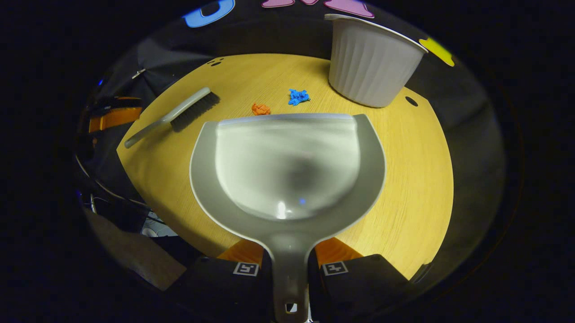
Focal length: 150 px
Query: Tell me which of point (226, 94) and point (302, 123) sits nearer to the lens.
Result: Point (302, 123) is closest.
Query: Tell me which of point (205, 109) and point (353, 210) sits nearer to the lens.
Result: Point (353, 210) is closest.
Query: Please estimate how far point (226, 94) lies from point (179, 164).
Result: My estimate is 257mm.
Query: What's the camera depth reading for point (405, 118)?
Result: Close to 285mm.
Query: Depth estimate for point (267, 104), please.
Result: 315mm, roughly.
